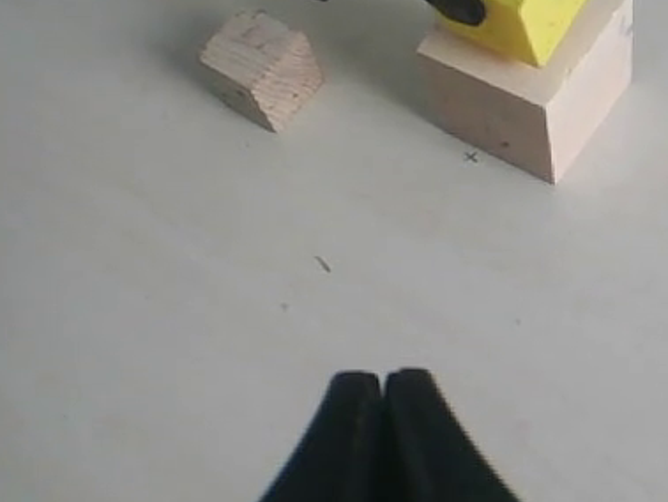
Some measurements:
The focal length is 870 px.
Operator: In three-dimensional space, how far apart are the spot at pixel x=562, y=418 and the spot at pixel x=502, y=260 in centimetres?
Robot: approx 8.9 centimeters
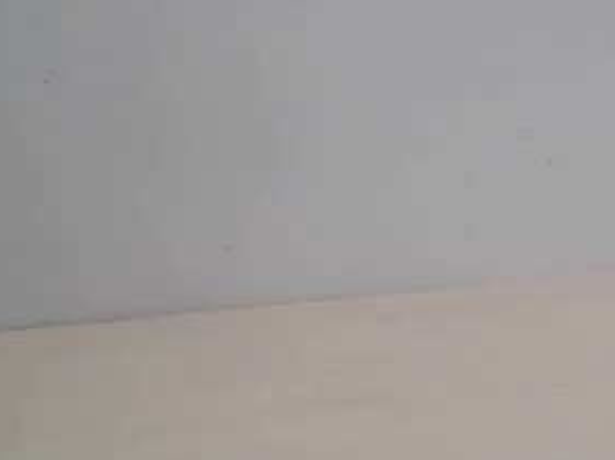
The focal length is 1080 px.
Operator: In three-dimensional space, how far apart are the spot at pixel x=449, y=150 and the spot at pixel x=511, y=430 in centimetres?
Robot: approx 20.3 centimeters
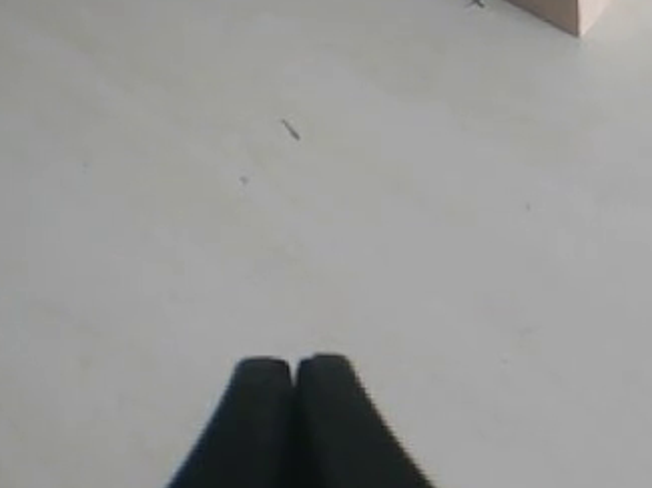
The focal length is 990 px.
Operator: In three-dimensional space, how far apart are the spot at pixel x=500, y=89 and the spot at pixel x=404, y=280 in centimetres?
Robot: approx 9.8 centimeters
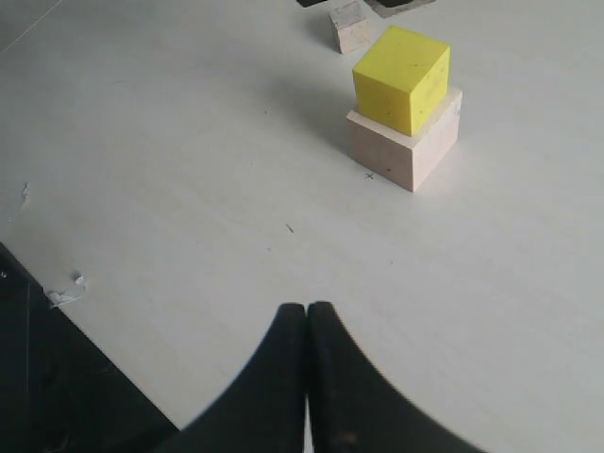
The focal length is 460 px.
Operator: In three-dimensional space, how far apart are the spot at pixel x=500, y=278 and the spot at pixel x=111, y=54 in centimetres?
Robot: approx 63.1 centimeters
